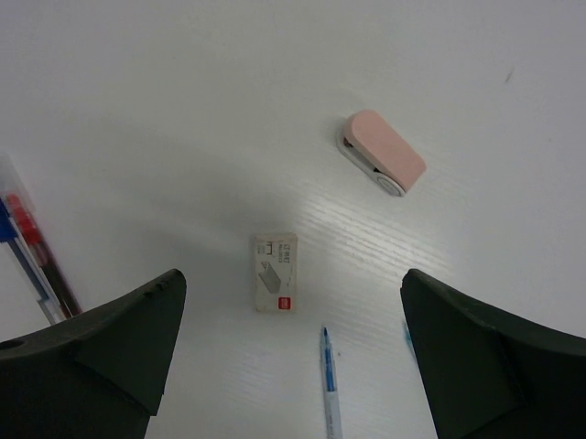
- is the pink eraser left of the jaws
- No
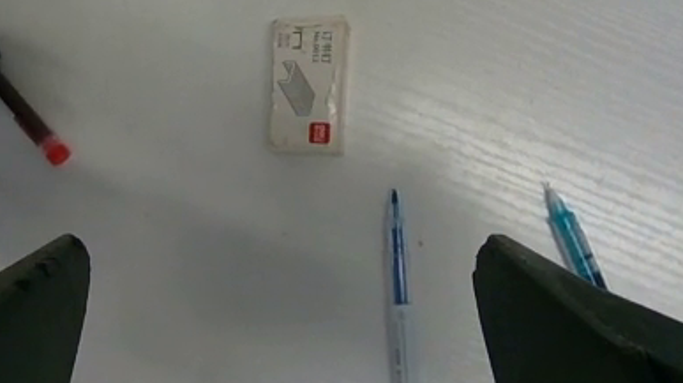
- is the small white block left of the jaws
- No
